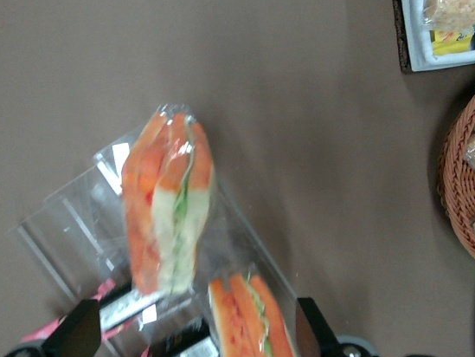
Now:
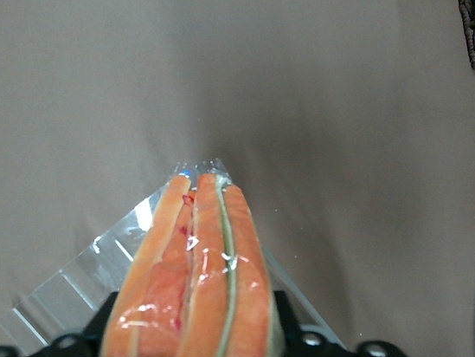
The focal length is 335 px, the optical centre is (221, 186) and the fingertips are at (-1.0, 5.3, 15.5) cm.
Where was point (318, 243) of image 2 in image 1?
[270, 197]
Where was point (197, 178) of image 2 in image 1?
[173, 115]
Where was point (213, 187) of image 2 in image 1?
[182, 121]
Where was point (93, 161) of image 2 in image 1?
[94, 112]
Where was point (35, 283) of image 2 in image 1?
[37, 206]
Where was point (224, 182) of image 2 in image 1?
[191, 119]
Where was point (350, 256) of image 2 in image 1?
[294, 211]
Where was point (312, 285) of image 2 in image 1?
[264, 230]
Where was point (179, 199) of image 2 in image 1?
[159, 126]
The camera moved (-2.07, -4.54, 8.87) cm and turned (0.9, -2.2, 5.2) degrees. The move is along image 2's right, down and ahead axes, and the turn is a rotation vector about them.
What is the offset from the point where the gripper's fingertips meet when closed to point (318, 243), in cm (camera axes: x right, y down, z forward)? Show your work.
Match in image 1: (270, 197)
Lens distortion: small
Without the rotation = (270, 197) rotated by (-0.9, 2.2, -5.2) degrees = (284, 197)
Parallax in y = 197 - 243 = -46 px
Pixels from centre = 197 - 186 = 11 px
Depth = (focal length * move down - pixels from centre * move ahead) / parallax = (335 * (-4.54) - 11 * 8.87) / (-46) = (-1520.9 - 97.57) / (-46) = -1618.47 / (-46) = 35.2 cm
Right of the camera = (x - centre x) * depth / focal length = (318 - 221) * 35.2 / 335 = 10.2 cm
Down from the camera = (y - centre y) * depth / focal length = (243 - 186) * 35.2 / 335 = 6.0 cm
From the fingertips = (right, down, depth) - fingertips = (10.2, 6.0, 35.2) - (-1.0, 5.3, 15.5) = (11.2, 0.7, 19.7) cm
Would closing now pinch that exact spot? no
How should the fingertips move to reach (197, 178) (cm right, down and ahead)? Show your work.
Match in image 1: (173, 115)
Lens distortion: small
Without the rotation = (173, 115) rotated by (-0.9, 2.2, -5.2) degrees = (180, 125)
Parallax in y = 125 - 178 = -53 px
Pixels from centre = 125 - 186 = -61 px
Depth = (focal length * move down - pixels from centre * move ahead) / parallax = (335 * (-4.54) - (-61) * 8.87) / (-53) = (-1520.9 - (-541.07)) / (-53) = -979.83 / (-53) = 18.5 cm
Right of the camera = (x - centre x) * depth / focal length = (197 - 221) * 18.5 / 335 = -1.3 cm
Down from the camera = (y - centre y) * depth / focal length = (178 - 186) * 18.5 / 335 = -0.4 cm
From the fingertips = (right, down, depth) - fingertips = (-1.3, -0.4, 18.5) - (-1.0, 5.3, 15.5) = (-0.3, -5.7, 3.0) cm
Would closing now pinch that exact spot? no
